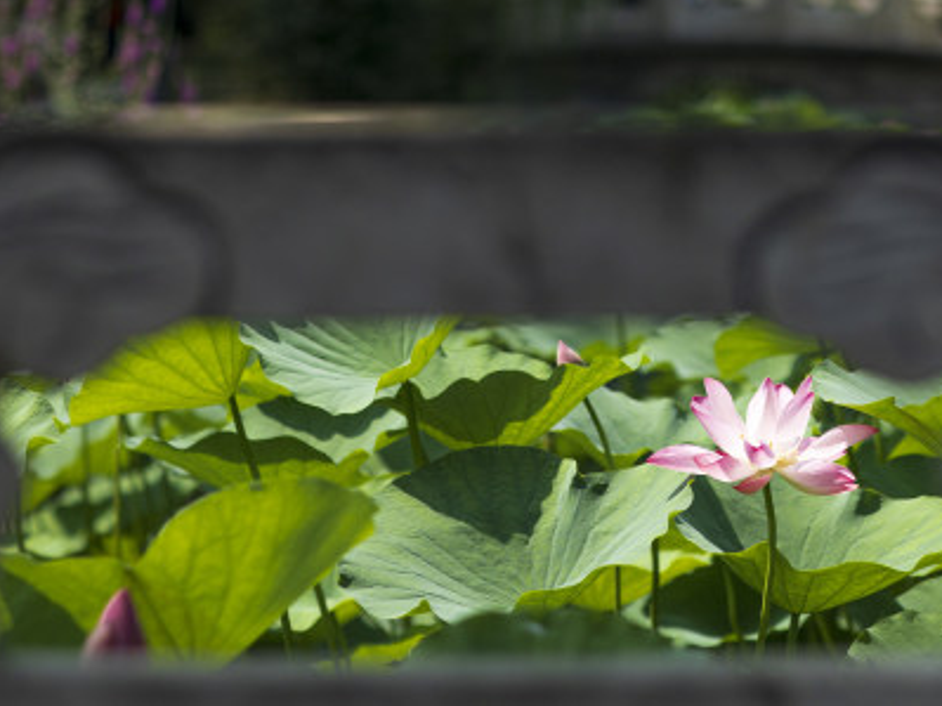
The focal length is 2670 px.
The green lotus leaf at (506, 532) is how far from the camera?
10.4 feet or so.
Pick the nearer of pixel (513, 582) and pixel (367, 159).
That's pixel (367, 159).
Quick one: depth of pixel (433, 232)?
7.7 feet from the camera.
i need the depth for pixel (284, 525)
The camera is 9.0 feet from pixel (284, 525).
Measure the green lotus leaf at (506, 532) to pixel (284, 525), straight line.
Close to 1.5 feet.
